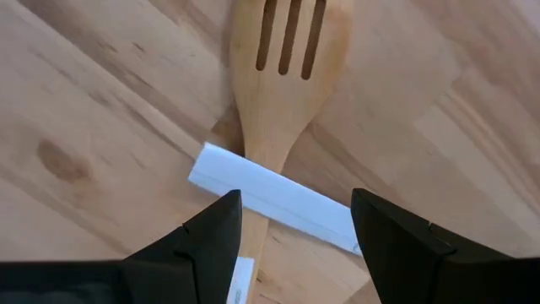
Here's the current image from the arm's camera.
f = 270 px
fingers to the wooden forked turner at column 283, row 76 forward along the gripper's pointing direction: 5.1 cm.
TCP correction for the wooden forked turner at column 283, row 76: 0.6 cm left and 4.2 cm up.
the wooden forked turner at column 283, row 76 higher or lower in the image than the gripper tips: Higher.
